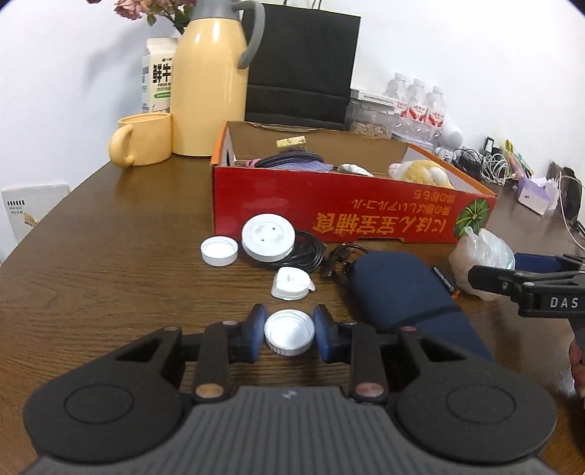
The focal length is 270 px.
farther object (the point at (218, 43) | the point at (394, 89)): point at (394, 89)
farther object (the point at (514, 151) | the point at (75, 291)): point at (514, 151)
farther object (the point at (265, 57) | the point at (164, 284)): point at (265, 57)
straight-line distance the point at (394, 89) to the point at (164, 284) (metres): 0.719
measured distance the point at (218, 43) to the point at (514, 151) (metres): 1.019
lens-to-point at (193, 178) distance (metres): 0.359
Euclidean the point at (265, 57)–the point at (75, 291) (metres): 0.549
